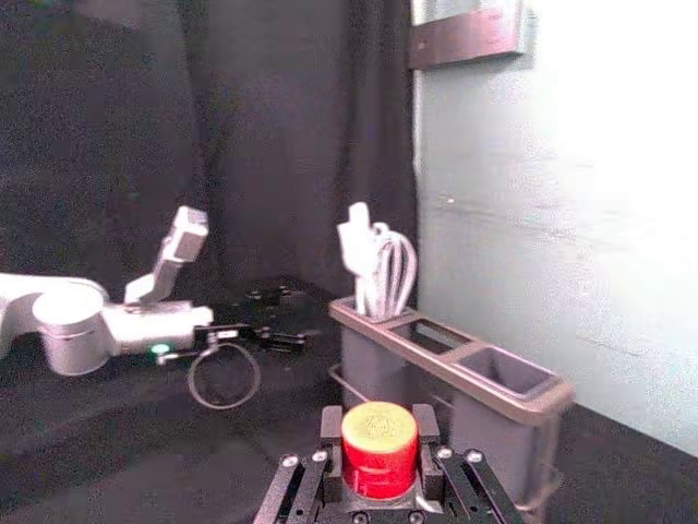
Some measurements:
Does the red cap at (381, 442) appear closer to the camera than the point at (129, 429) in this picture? yes
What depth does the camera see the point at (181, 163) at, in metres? about 0.845 metres
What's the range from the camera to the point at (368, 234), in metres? about 0.429 metres
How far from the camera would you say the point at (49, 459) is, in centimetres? about 44.9 centimetres
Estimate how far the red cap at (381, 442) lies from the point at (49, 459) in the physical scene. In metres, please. about 0.475 metres
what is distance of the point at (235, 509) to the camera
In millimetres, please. about 391 millimetres
